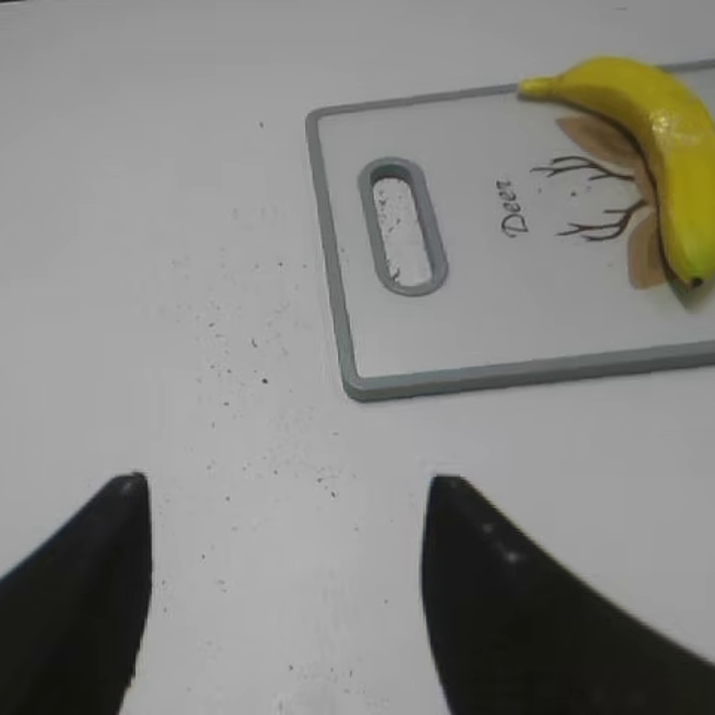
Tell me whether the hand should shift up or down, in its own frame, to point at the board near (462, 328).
down

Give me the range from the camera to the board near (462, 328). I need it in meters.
0.388 metres

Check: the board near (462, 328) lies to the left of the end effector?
nope

